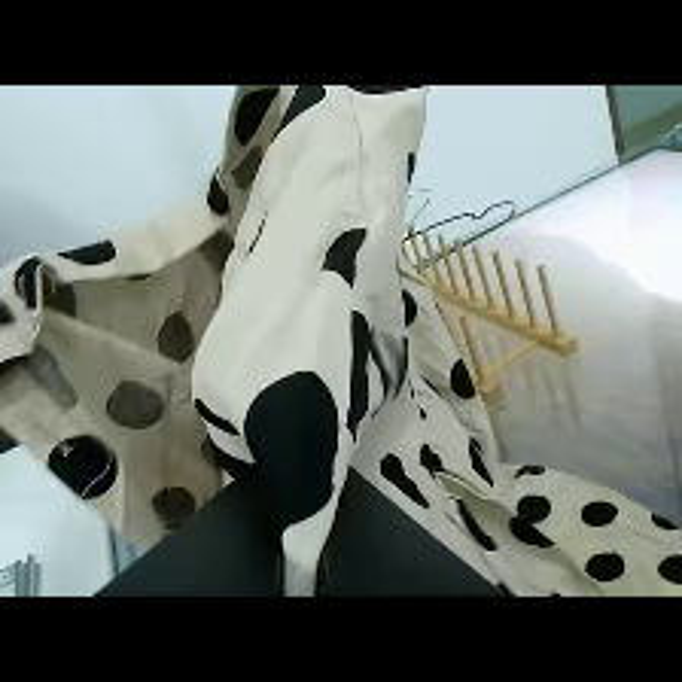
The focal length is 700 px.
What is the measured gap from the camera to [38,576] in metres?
0.767

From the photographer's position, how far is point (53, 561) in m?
0.783

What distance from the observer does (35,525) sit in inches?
34.01

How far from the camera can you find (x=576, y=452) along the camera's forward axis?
0.627 m

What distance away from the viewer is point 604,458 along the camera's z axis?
1.995 ft

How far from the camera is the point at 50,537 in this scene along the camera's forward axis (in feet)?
2.717

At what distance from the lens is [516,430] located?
68.1 centimetres
